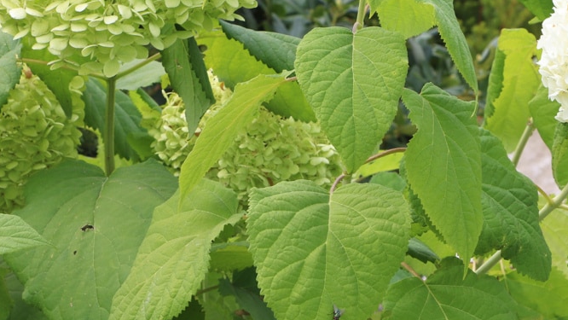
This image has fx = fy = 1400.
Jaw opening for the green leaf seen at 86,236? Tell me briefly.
Around 0.111 meters across.
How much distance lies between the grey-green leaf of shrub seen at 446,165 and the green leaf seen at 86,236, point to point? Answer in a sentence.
It's about 0.248 meters.
